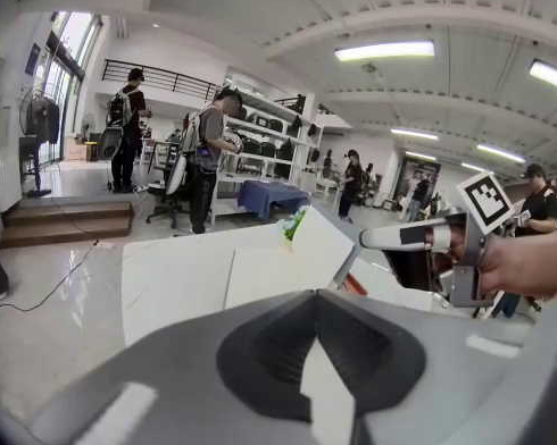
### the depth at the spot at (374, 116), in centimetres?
The spot at (374, 116) sits about 372.3 cm away.

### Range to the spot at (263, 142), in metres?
Close to 2.605 m.

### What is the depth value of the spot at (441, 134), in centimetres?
Approximately 293.2 cm.

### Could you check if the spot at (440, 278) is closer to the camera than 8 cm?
No.

